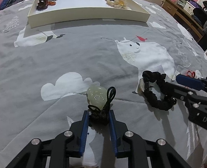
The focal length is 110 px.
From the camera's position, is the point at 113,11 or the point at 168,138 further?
the point at 113,11

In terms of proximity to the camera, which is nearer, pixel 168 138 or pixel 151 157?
pixel 151 157

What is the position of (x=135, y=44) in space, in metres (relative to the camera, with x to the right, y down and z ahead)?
(0.068, -0.084, 0.211)

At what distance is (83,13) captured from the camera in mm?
204

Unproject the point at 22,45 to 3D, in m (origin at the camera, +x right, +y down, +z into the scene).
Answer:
(-0.155, -0.076, 0.155)

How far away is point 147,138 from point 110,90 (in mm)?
86

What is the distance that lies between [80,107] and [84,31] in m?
0.154

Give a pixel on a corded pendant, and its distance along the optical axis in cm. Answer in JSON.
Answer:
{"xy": [96, 96], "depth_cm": 13.8}

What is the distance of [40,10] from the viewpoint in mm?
221

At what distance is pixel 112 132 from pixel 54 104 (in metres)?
0.083

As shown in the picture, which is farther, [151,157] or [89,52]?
[89,52]

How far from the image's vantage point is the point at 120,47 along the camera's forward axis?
7.68 inches

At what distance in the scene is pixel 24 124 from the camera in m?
0.102

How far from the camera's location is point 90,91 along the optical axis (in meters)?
0.141

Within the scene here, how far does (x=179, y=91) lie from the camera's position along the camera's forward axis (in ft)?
0.402

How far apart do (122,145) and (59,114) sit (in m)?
0.086

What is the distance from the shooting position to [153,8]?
408mm

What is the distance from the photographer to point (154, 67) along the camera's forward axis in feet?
0.625
